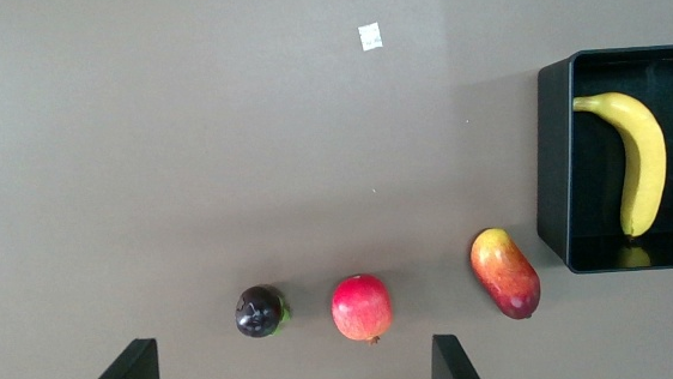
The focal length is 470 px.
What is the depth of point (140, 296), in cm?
62.6
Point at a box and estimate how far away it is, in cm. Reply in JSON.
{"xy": [553, 167], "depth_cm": 53.6}
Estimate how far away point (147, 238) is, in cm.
61.3
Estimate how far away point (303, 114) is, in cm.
58.5
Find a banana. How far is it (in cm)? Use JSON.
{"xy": [640, 156], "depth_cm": 55.4}
